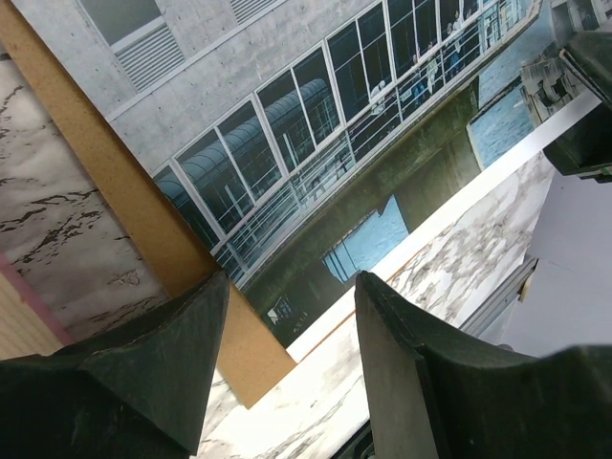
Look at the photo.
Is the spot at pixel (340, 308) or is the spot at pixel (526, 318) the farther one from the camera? The spot at pixel (526, 318)
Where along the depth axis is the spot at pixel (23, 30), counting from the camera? ~8.2 centimeters
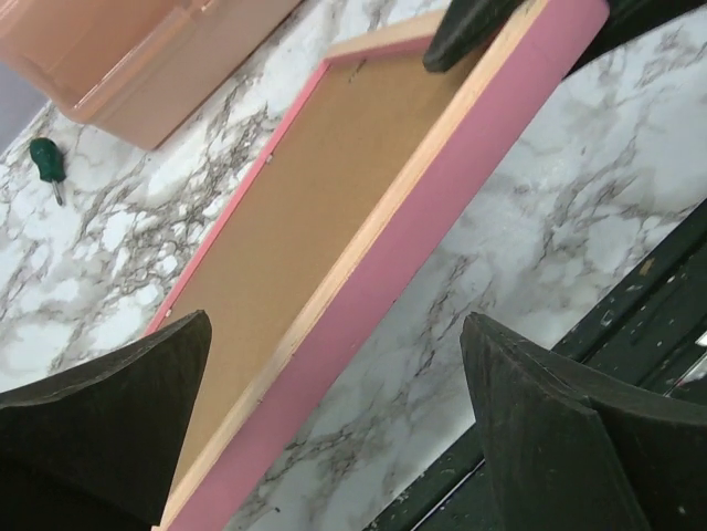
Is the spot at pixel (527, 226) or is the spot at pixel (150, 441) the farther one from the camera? The spot at pixel (527, 226)
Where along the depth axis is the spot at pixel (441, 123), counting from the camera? ~13.3 centimeters
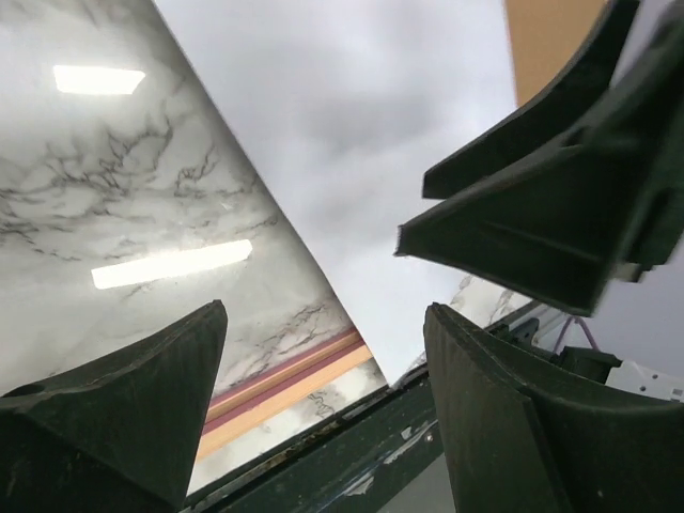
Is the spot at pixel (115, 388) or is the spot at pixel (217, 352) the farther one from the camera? The spot at pixel (217, 352)
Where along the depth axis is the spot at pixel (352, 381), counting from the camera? ~36.0 centimeters
